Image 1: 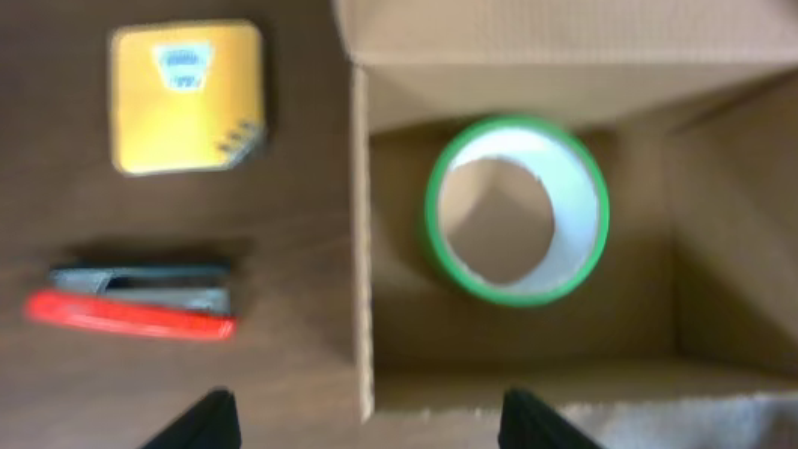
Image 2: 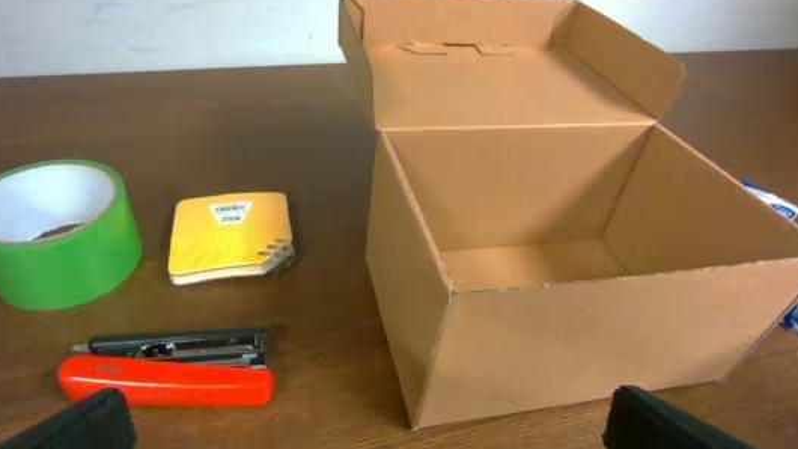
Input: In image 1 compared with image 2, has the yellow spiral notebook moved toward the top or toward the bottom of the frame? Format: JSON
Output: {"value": "toward the top"}
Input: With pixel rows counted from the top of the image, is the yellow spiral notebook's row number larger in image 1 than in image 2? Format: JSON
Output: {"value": "no"}
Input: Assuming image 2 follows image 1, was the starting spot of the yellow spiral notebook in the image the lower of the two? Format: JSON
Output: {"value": "no"}
